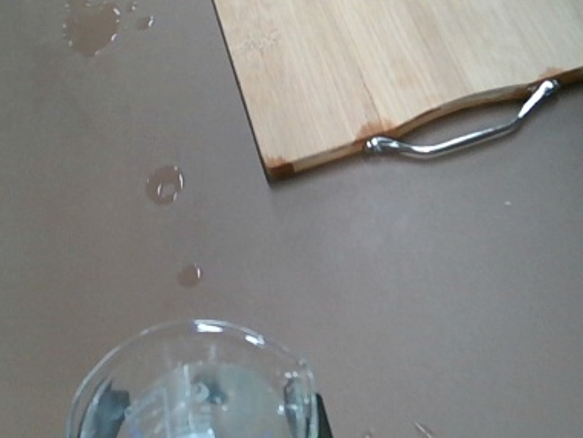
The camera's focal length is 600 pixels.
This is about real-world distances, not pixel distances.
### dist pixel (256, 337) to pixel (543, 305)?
about 6.0 inches

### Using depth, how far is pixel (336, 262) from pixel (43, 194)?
about 8.0 inches

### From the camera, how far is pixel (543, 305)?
about 12.6 inches

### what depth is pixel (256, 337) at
about 11.3 inches

